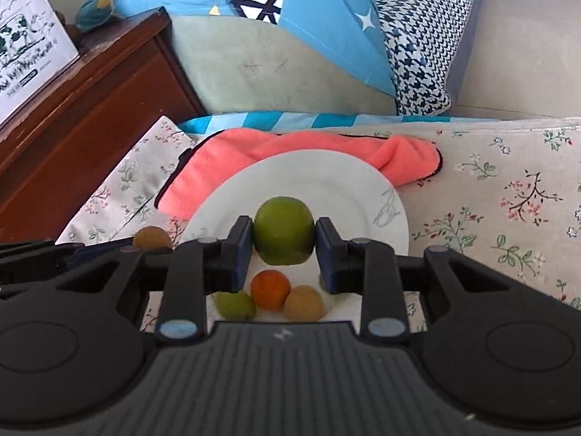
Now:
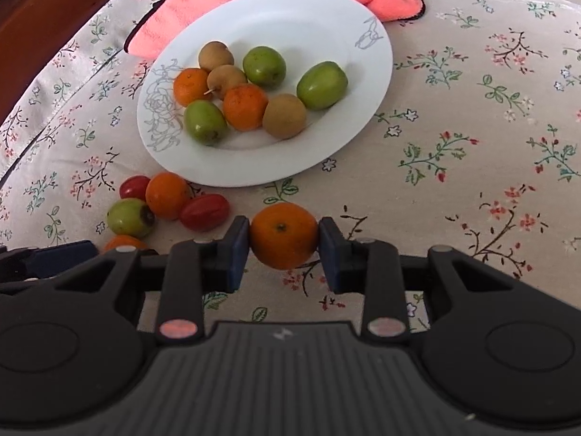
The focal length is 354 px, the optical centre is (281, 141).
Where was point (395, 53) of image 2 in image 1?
[412, 225]
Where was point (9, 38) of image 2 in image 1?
[41, 183]
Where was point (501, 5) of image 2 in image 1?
[518, 141]
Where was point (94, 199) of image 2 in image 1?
hidden
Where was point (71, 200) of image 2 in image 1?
hidden
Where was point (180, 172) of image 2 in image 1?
hidden
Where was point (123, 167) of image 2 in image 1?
hidden
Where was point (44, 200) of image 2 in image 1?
hidden
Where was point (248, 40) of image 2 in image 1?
hidden
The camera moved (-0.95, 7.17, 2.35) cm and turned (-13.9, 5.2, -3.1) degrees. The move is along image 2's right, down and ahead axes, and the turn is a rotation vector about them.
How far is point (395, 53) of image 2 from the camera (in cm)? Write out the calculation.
Match in image 1: (412, 225)
Lens distortion: too large to triangulate
Depth ~ 26.3 cm
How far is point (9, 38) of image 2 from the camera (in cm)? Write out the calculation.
Match in image 1: (41, 183)
Lens distortion: too large to triangulate
Depth ~ 31.4 cm
